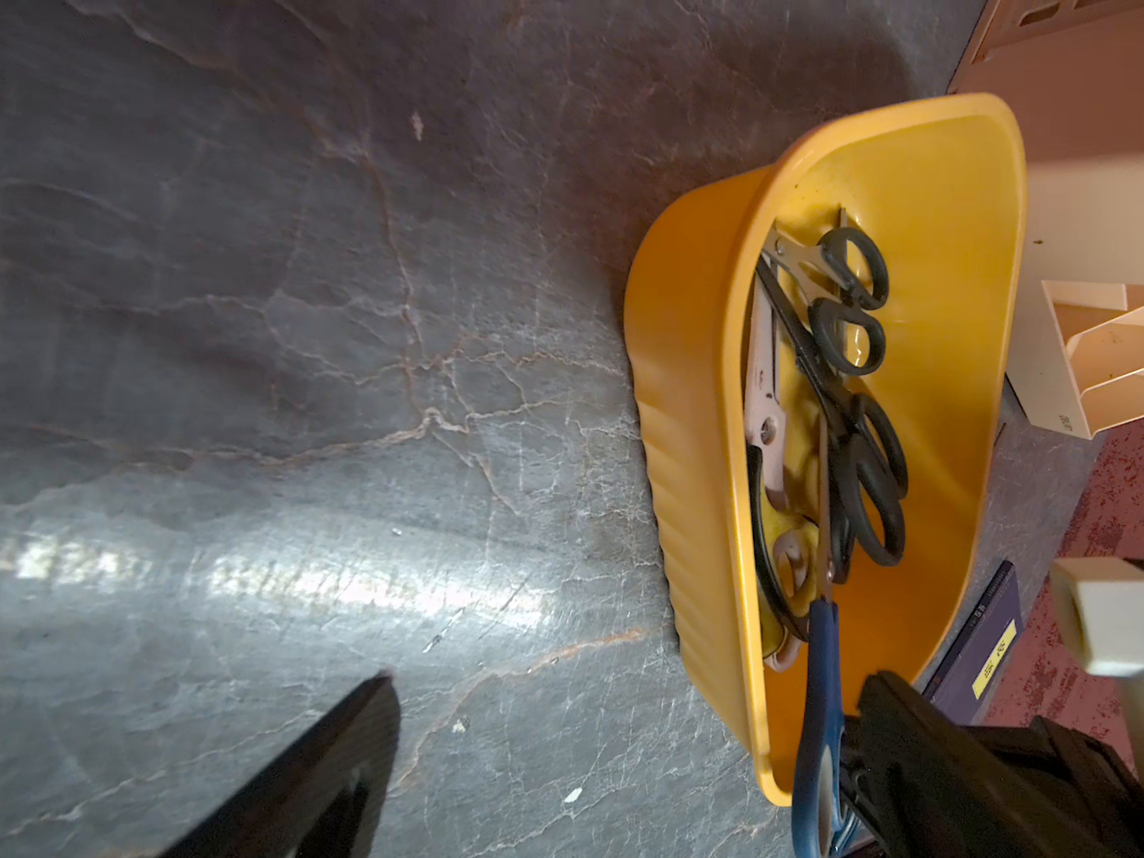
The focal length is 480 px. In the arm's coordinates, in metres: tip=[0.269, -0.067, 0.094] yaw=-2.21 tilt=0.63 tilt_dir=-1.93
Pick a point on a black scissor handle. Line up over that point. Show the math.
Black scissor handle: pixel (827, 311)
Going straight down, the gripper lands at: (486, 520)
Gap right in the image ~ 0.138 m
Gap up in the image ~ 0.059 m
Image right, in the arm's axes = (cos(yaw), sin(yaw)) = (cos(-2.21), sin(-2.21)) = (-0.597, -0.803)
Image up, in the arm's axes = (-sin(yaw), cos(yaw)) = (0.803, -0.597)
Move = gap right * image right + gap up * image up = 0.138 * (-0.597, -0.803) + 0.059 * (0.803, -0.597) = (-0.035, -0.146) m
New position = tip + move = (0.269, -0.067) + (-0.035, -0.146) = (0.234, -0.213) m
Length of the move = sqrt((-0.035)**2 + (-0.146)**2) = 0.150 m
Lined up before the move (within 0.02 m)? 0.150 >= 0.02, so no
